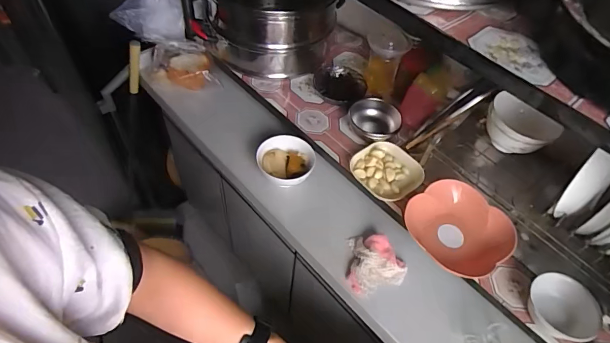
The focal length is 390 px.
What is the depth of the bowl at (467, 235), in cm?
72.7
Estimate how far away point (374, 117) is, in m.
0.857
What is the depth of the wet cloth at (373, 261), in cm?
78.1
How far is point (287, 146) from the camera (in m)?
0.850
